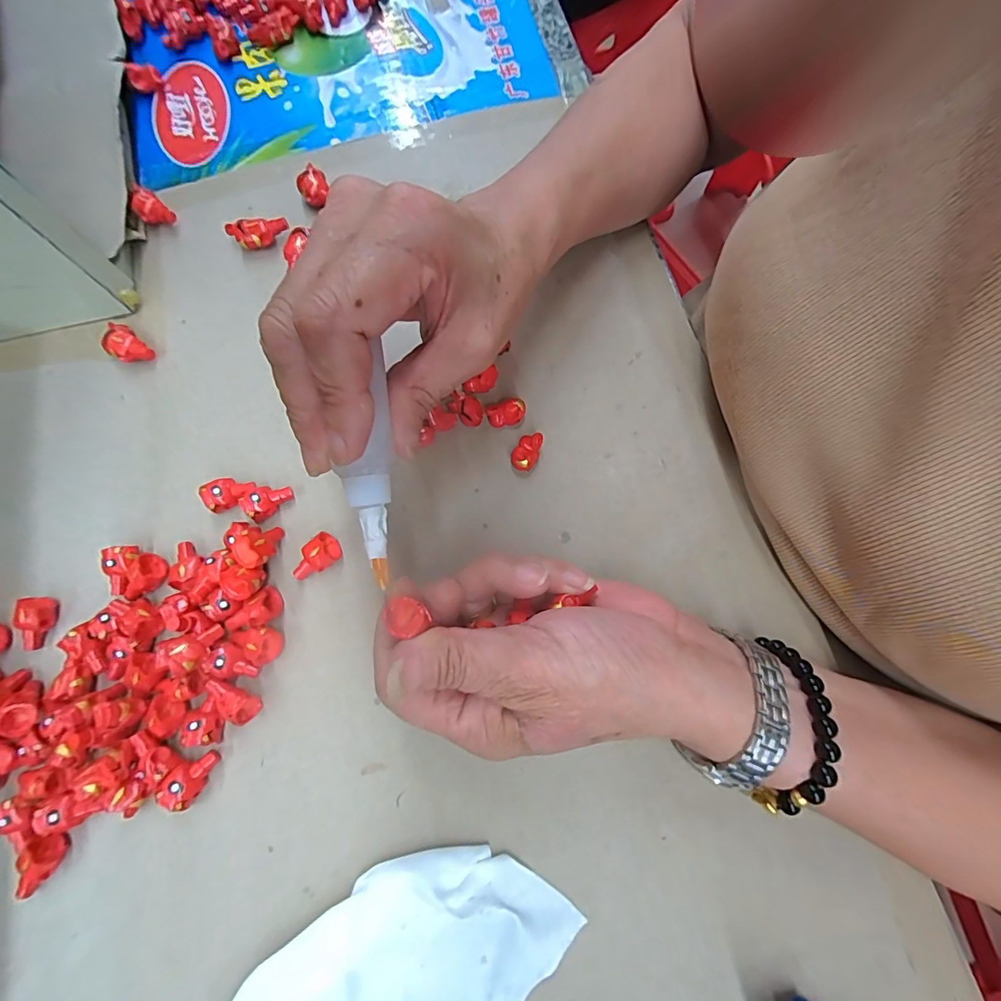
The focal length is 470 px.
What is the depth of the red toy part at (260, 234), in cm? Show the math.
Endpoints: (224, 230), (289, 228)
Real size ≈ 4.0 cm
Size in pixels = sqrt((289 - 224)^2 + (230 - 228)^2) = 65 px
Distance from the camera = focal length * real size / size in pixels = 470 * 4.0 / 65 = 28.9 cm
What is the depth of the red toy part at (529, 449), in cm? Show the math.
Endpoints: (534, 432), (524, 472)
Real size ≈ 2.2 cm
Size in pixels = sqrt((534 - 524)^2 + (472 - 432)^2) = 41 px
Distance from the camera = focal length * real size / size in pixels = 470 * 2.2 / 41 = 25.2 cm
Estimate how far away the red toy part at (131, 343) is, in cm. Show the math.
Endpoints: (110, 322), (151, 362)
Real size ≈ 3.4 cm
Size in pixels = sqrt((151 - 110)^2 + (362 - 322)^2) = 57 px
Distance from the camera = focal length * real size / size in pixels = 470 * 3.4 / 57 = 28.0 cm
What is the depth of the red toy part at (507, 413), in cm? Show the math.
Endpoints: (484, 412), (526, 412)
Real size ≈ 2.2 cm
Size in pixels = 526 - 484 = 42 px
Distance from the camera = focal length * real size / size in pixels = 470 * 2.2 / 42 = 24.6 cm
